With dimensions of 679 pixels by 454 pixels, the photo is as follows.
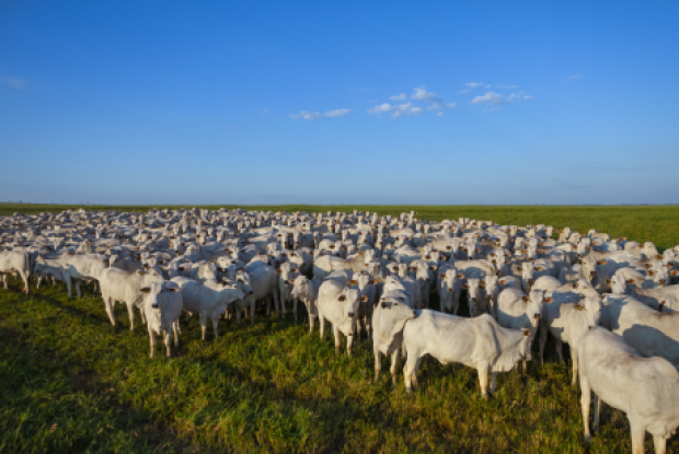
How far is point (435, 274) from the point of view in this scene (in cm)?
1454

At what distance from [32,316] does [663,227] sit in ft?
163

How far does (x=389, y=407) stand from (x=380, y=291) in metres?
4.32

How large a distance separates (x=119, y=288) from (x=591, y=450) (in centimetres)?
1232

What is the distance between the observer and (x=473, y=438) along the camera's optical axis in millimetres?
6559

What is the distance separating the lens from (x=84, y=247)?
1817cm

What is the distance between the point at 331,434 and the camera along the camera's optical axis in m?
6.54

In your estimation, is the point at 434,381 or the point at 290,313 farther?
the point at 290,313

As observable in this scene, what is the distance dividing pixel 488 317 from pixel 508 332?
474 millimetres

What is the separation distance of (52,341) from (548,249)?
64.8 feet

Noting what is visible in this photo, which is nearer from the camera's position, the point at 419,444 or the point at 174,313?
the point at 419,444

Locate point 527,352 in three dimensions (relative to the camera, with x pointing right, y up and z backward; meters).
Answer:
(3.92, -2.63, -7.95)

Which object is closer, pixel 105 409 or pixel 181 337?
pixel 105 409

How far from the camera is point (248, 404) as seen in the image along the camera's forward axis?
734 centimetres

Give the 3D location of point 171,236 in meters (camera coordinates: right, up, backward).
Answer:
(-9.77, -0.57, -22.14)

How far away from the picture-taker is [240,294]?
37.0ft

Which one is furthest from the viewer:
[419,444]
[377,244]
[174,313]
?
[377,244]

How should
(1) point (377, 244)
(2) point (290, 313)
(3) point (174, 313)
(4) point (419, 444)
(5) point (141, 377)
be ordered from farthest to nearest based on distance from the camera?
(1) point (377, 244), (2) point (290, 313), (3) point (174, 313), (5) point (141, 377), (4) point (419, 444)

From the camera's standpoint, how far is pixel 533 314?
356 inches

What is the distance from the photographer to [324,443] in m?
6.34

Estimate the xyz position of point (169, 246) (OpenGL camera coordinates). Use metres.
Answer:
(-9.26, -1.07, -20.70)

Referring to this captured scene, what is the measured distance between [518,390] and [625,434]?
6.03 feet

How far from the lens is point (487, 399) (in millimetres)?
7570
